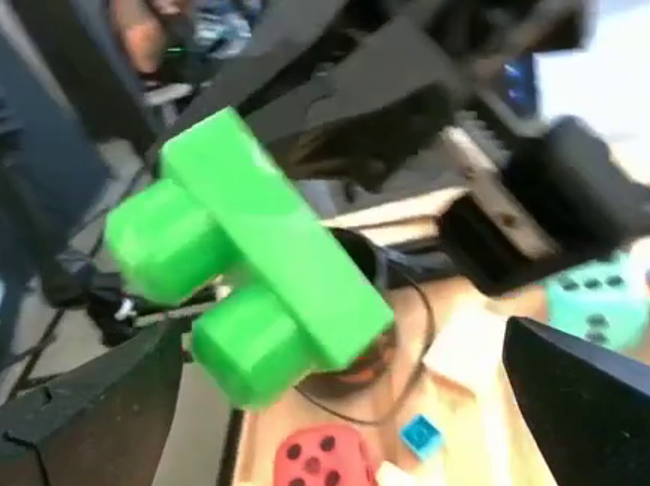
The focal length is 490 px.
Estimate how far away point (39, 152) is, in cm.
298.5
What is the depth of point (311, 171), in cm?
15.2
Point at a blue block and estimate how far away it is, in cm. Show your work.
Pixel: (421, 436)
Edges: (409, 422), (434, 451)
Apparent size = √((434 - 409)² + (451 - 422)²) = 38 px
Real size ≈ 3.6 cm
Distance = focal length × real size / apparent size = 490 × 3.6 / 38 = 46.4 cm
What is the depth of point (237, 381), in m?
0.094
